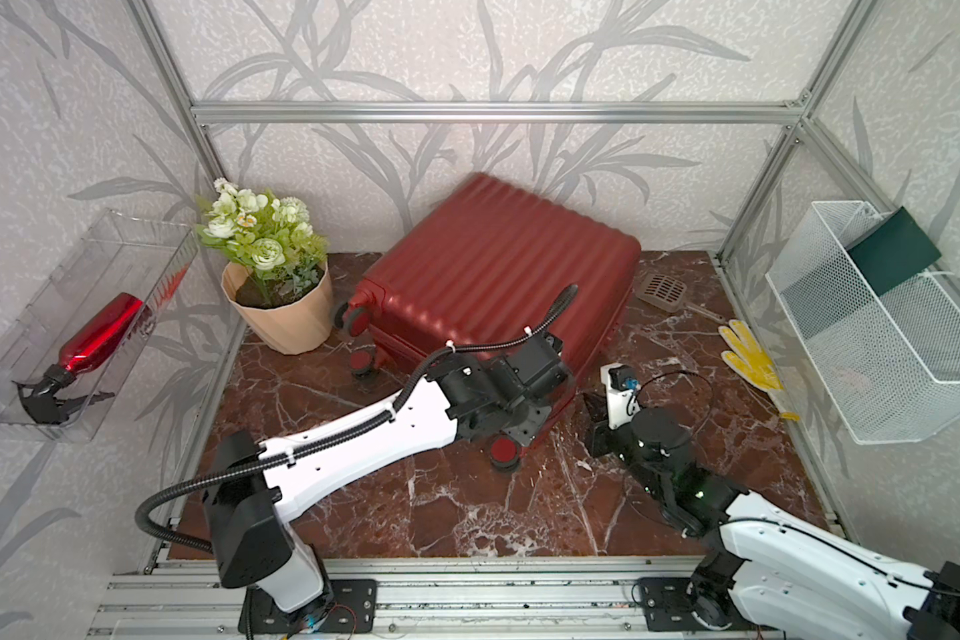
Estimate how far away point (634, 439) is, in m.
0.641
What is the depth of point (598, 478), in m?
0.881
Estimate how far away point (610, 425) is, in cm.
72.8
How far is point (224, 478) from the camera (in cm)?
40.5
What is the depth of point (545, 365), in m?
0.548
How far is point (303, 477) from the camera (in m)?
0.429
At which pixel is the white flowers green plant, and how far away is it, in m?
(285, 254), 0.871 m
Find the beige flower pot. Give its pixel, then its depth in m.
(289, 311), 0.912 m
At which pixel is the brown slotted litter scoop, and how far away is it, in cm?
(664, 292), 112.8 cm
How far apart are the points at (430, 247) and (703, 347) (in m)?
0.626
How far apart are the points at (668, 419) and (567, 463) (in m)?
0.315
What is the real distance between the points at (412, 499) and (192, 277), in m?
0.633
